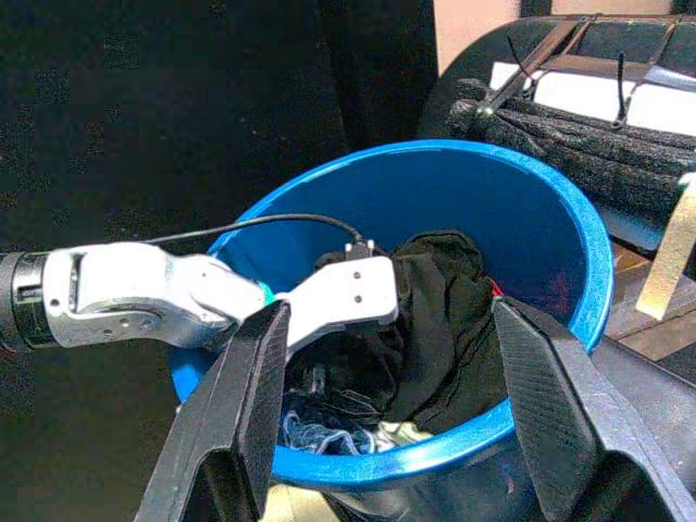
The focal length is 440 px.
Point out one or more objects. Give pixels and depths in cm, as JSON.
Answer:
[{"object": "tub", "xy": [566, 233], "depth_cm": 30.7}]

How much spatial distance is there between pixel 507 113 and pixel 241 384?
1.363 feet

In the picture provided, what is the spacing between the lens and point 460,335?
35.7 cm

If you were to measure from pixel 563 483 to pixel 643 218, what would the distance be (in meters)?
0.33

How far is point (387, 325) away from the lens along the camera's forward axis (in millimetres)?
267

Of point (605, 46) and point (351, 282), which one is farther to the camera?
point (605, 46)

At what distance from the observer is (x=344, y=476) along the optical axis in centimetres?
18.0

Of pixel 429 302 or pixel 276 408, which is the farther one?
pixel 429 302

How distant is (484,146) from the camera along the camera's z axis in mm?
388

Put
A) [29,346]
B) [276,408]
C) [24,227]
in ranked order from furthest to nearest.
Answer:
[24,227], [29,346], [276,408]

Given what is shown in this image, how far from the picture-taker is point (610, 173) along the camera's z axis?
343 mm

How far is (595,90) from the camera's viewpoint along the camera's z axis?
1.238ft

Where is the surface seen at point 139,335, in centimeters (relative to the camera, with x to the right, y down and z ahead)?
(-12.2, 4.6, 25.3)

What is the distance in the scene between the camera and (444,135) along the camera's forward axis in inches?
20.54

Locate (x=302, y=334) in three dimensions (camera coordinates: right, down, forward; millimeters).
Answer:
(-27, 46, 260)

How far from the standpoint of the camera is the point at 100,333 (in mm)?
241

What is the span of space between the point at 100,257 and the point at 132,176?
0.26 metres

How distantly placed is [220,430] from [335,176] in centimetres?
38.8
